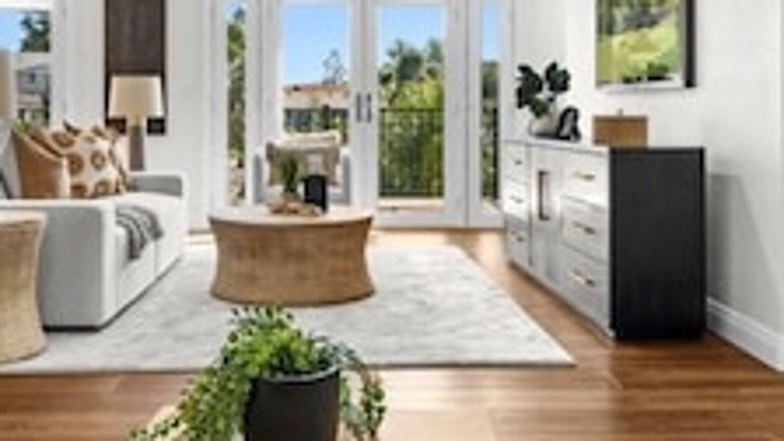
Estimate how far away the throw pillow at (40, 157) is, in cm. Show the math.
Edges: (33, 126), (33, 200)
Physical size ≈ 34.9 cm
Size in pixels = 200 - 126 = 74 px
Focal length ≈ 1060 px
Depth = focal length · physical size / size in pixels = 1060 · 34.9 / 74 = 499.9 cm
